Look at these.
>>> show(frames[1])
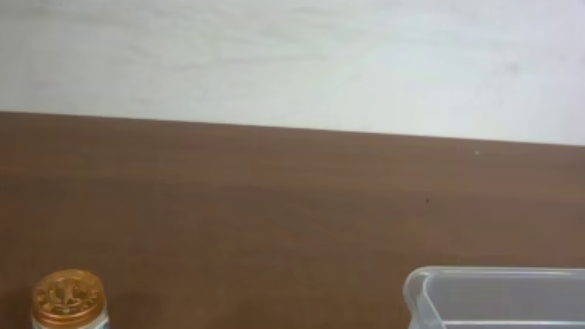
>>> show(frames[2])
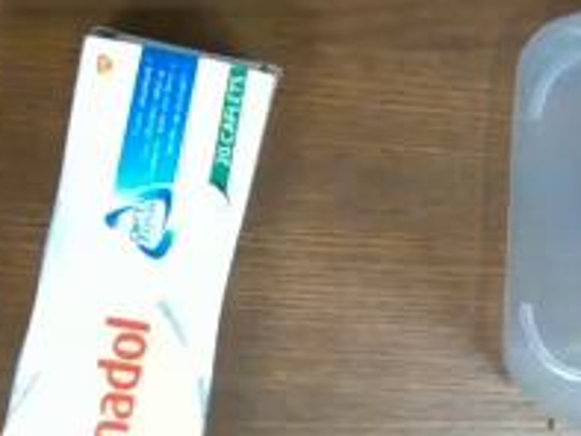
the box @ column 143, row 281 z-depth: 235 mm
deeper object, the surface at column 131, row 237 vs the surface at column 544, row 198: The surface at column 544, row 198
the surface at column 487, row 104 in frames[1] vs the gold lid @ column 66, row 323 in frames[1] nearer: The gold lid @ column 66, row 323 in frames[1]
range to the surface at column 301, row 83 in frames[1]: 633 mm
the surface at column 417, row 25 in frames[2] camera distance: 279 mm
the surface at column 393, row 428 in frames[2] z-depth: 288 mm
